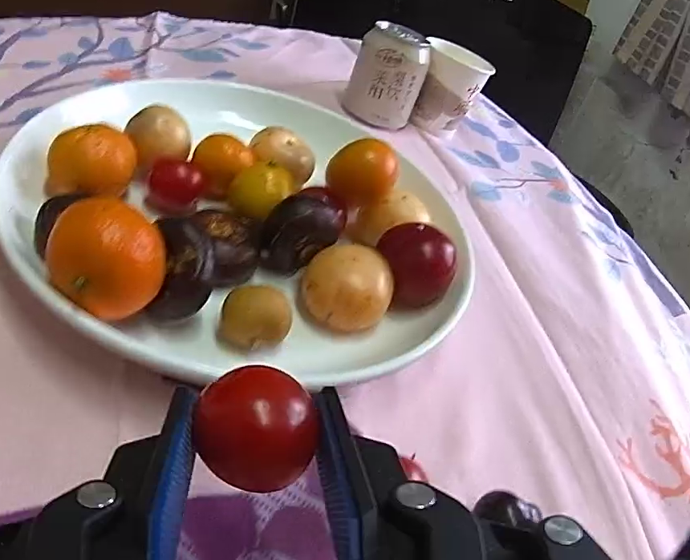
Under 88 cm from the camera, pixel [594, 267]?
yes
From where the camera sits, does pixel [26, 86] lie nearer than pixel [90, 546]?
no
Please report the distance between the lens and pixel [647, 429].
Measured from the camera, pixel [647, 429] is 26.6 cm away.
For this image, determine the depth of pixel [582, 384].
In camera coordinates, pixel [582, 384] has a depth of 27.6 cm.
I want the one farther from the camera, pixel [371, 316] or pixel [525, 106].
Measured from the camera, the farther of pixel [371, 316] and pixel [525, 106] is pixel [525, 106].
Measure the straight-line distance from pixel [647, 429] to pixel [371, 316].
The distance of pixel [647, 429] from pixel [371, 316] is about 20.8 cm.
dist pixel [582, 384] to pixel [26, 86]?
Going straight from pixel [582, 384] to pixel [26, 86] covers 44.6 cm.
